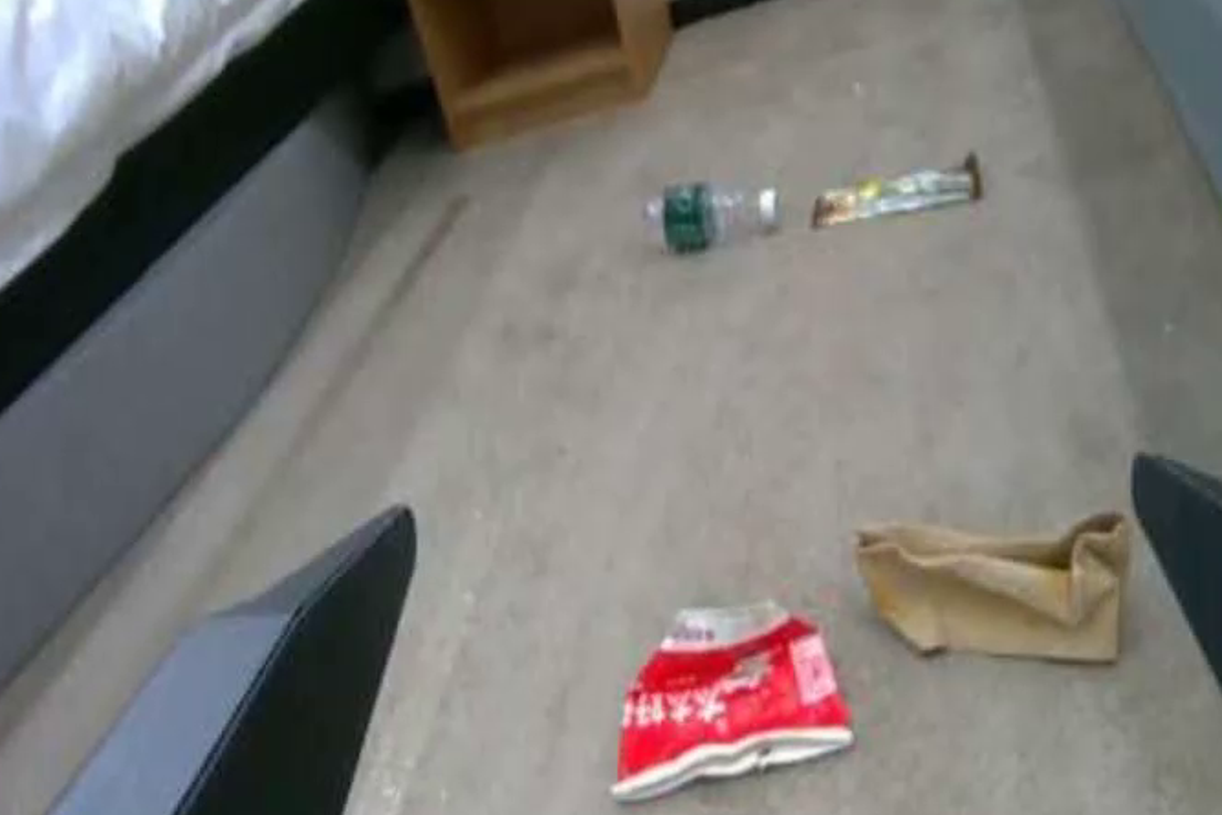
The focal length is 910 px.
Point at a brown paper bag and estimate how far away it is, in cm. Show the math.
Position in the image: (999, 588)
Endpoints: (869, 599), (1124, 587)
Size in the image = sqrt((1124 - 869)^2 + (599 - 587)^2) = 255 px
Real size: about 16.9 cm
Distance = focal length * real size / size in the image = 910 * 16.9 / 255 = 60.3 cm
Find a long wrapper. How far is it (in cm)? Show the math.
Position in the image: (900, 189)
Endpoints: (812, 217), (981, 175)
Size in the image = sqrt((981 - 812)^2 + (217 - 175)^2) = 174 px
Real size: about 20.9 cm
Distance = focal length * real size / size in the image = 910 * 20.9 / 174 = 109.3 cm
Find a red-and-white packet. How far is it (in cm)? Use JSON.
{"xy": [733, 693], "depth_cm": 64.1}
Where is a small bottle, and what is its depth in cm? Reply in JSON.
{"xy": [708, 215], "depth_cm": 116.3}
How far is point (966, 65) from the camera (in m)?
1.352
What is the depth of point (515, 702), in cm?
72.2
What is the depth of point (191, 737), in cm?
7.9
